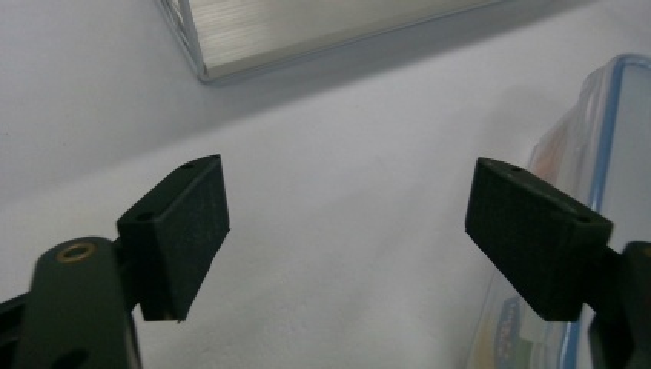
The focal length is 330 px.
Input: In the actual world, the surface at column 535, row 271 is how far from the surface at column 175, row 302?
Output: ~0.08 metres
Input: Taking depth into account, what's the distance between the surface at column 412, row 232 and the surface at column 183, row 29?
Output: ~0.20 metres
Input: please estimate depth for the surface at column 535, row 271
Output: ~0.08 metres
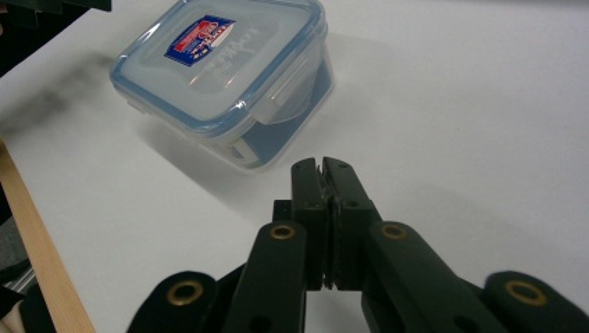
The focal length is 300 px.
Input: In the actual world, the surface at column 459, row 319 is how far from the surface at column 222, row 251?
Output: ~0.13 metres
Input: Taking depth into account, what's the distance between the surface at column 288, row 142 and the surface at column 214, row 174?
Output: ~0.05 metres
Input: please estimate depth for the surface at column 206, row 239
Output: ~0.16 metres
